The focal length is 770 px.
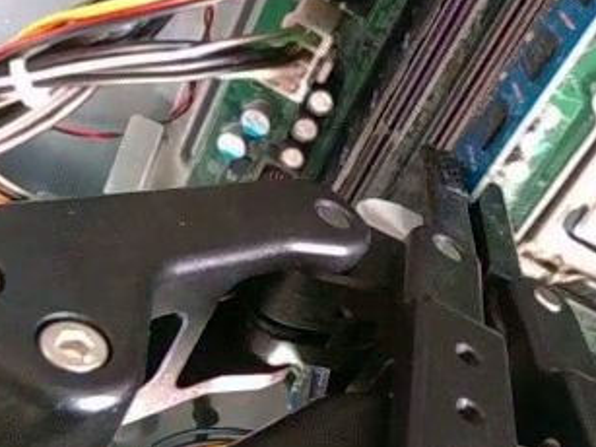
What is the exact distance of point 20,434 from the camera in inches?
2.87

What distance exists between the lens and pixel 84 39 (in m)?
0.157

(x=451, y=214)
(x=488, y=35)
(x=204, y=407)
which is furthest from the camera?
(x=204, y=407)

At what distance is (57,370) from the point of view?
7.3 centimetres

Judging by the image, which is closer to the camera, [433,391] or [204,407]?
[433,391]

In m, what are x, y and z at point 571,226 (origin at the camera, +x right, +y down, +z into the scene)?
(0.077, 0.001, 0.210)

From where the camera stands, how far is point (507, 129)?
16.0 centimetres

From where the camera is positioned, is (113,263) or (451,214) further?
(451,214)

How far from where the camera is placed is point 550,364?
106 mm

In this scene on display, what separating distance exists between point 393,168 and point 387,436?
0.424ft

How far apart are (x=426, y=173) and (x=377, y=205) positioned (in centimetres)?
2.0

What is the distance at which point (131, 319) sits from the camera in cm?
8.3

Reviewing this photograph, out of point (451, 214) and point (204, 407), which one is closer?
point (451, 214)

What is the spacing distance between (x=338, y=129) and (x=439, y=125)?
0.026 m

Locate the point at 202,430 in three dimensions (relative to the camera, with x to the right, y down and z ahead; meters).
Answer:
(-0.035, 0.077, 0.290)

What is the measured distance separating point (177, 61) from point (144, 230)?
71mm

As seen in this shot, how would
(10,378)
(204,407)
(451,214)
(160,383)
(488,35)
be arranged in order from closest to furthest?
(10,378)
(160,383)
(451,214)
(488,35)
(204,407)

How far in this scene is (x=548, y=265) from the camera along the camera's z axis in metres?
0.219

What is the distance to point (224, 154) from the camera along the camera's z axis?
0.218m

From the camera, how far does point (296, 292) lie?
0.372 ft

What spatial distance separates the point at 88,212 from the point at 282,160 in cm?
11.9

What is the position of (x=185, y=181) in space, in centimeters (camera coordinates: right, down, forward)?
(-3.2, -1.2, 23.1)
